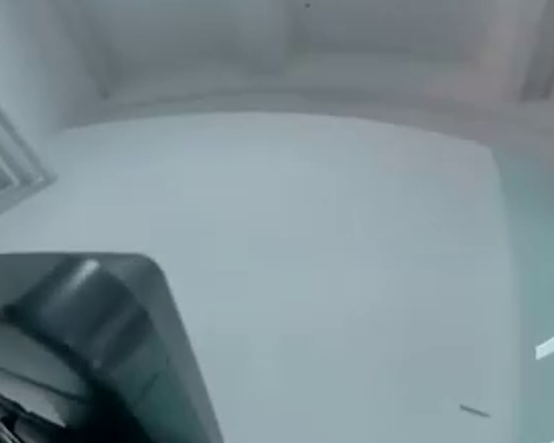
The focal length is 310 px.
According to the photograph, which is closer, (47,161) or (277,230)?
(277,230)

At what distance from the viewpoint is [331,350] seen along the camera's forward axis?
78.0 centimetres

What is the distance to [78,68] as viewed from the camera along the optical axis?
195.6cm

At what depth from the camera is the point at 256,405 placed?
67.3cm

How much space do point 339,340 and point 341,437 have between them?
0.816ft

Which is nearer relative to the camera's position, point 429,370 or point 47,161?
point 429,370

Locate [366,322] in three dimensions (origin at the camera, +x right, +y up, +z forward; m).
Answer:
(0.250, -0.254, 0.837)

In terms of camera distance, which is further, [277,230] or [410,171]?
[410,171]

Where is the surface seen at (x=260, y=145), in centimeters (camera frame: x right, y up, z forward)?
(-5.9, 31.3, 135.2)

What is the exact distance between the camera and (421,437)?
0.63 metres

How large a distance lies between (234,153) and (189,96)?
88.0 centimetres

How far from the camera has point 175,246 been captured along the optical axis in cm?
100.9

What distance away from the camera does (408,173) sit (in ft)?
4.03

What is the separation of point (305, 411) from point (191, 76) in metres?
2.20

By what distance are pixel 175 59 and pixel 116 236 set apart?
5.571 feet

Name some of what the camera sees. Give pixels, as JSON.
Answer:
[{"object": "keyboard", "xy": [88, 362]}]

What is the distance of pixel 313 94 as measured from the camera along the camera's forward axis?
1902 mm

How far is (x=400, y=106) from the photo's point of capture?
185.1 cm
